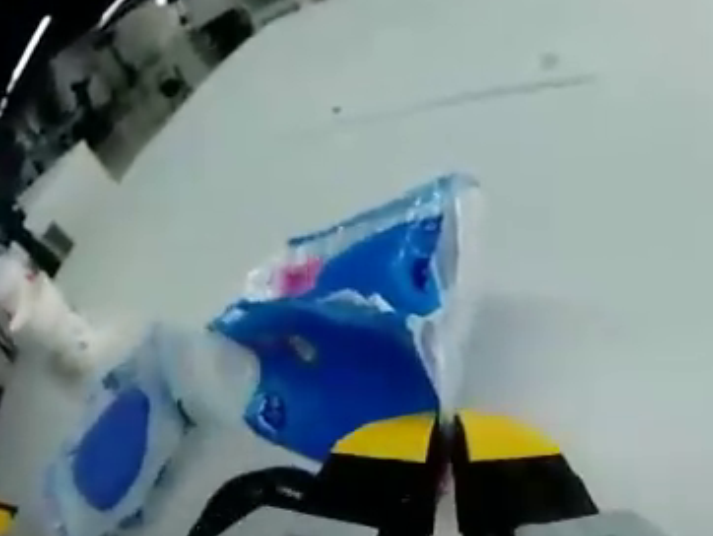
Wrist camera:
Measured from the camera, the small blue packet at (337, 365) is 5.3 inches away.
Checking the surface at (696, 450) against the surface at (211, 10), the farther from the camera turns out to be the surface at (211, 10).
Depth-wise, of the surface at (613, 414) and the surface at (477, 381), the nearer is the surface at (613, 414).
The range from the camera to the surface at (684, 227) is 5.8 inches.
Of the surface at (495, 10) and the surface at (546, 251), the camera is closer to the surface at (546, 251).
